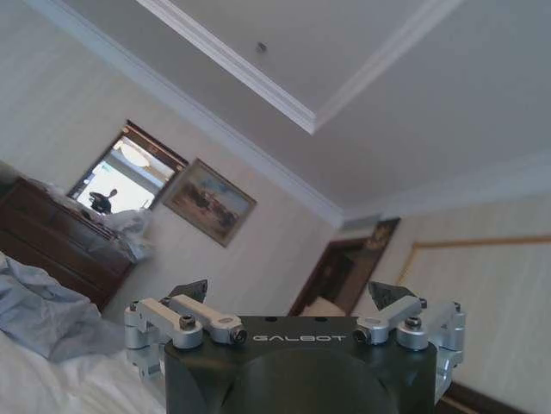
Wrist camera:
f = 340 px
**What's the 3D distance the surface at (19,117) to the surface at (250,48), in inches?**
approx. 91.5 inches

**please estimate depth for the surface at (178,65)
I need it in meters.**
approx. 3.152 meters

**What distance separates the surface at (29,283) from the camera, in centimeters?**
approx. 100.6 centimeters

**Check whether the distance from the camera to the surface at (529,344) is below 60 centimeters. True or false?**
false

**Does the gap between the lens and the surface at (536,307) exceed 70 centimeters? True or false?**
true

